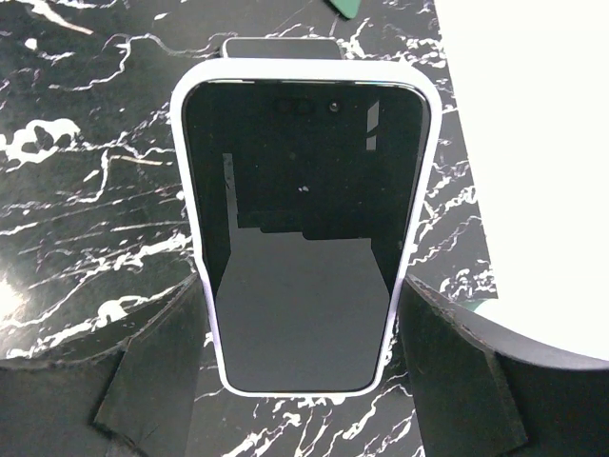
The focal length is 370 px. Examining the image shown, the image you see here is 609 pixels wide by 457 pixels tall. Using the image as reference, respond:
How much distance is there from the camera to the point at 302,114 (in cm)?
10.1

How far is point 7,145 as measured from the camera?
0.235 meters

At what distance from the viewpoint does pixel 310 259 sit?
0.132 meters

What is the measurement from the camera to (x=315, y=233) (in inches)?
4.93

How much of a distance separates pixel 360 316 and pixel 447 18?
1.766 feet

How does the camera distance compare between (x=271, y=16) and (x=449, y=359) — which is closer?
(x=449, y=359)

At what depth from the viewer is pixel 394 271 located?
0.443ft

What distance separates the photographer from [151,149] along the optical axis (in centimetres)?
28.8

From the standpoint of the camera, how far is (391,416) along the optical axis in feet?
1.466

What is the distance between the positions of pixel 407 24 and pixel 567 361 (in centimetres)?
52.6

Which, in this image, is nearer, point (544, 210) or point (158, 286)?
point (158, 286)

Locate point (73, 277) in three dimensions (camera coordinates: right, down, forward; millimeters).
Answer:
(-162, 31, 254)

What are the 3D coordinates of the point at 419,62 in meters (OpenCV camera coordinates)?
(0.150, -0.230, 0.501)

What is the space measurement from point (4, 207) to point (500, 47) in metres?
0.566

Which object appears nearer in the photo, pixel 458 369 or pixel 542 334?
pixel 458 369

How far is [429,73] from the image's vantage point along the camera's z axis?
514mm

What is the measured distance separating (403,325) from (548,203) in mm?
491

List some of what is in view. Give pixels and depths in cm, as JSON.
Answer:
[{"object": "phone case", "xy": [304, 70], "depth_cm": 9.5}]
